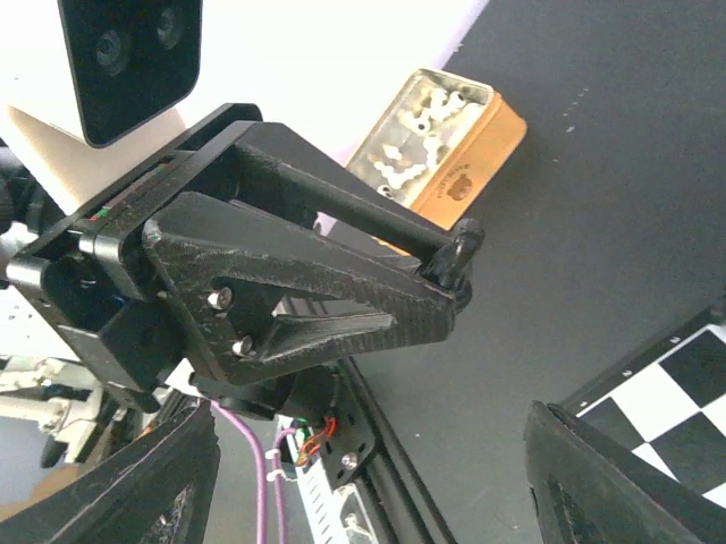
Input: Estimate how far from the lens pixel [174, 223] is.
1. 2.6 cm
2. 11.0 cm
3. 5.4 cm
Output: 2
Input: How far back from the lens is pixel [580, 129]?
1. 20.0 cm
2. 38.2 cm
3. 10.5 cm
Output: 2
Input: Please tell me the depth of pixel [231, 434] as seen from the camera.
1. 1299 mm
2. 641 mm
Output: 2
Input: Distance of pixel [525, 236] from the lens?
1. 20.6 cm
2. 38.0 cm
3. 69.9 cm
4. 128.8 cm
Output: 2
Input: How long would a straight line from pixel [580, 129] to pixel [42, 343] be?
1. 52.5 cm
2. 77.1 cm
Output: 1
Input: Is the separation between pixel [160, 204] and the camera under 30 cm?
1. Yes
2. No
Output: 1
